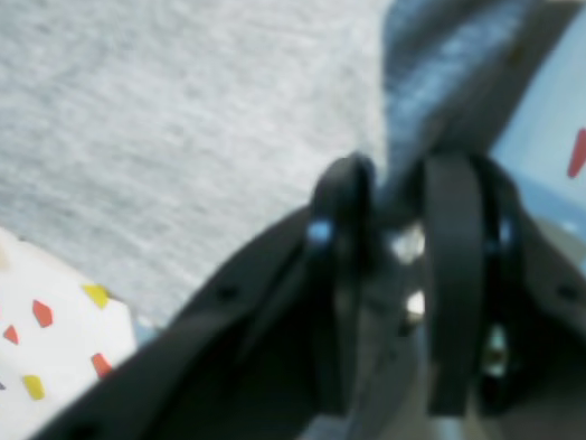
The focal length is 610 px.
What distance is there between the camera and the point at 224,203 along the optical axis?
13.2 cm

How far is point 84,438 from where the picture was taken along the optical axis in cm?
6.6

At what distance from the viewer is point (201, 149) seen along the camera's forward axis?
0.131m

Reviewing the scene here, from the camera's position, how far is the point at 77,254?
6.18 inches

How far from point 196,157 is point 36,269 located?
63mm

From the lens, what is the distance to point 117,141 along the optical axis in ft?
0.460

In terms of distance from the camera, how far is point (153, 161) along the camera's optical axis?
0.137 meters

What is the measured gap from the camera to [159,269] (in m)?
0.145

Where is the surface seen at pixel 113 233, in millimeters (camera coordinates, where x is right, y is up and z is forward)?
(-39, -3, 149)

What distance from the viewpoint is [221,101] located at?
12.5 centimetres

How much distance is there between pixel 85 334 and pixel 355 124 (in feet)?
0.316

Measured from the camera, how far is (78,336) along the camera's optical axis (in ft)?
0.554

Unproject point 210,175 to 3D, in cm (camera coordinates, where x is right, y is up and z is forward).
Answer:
(-1.6, 0.9, 13.2)

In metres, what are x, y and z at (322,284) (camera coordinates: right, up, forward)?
(0.005, -0.009, 0.089)
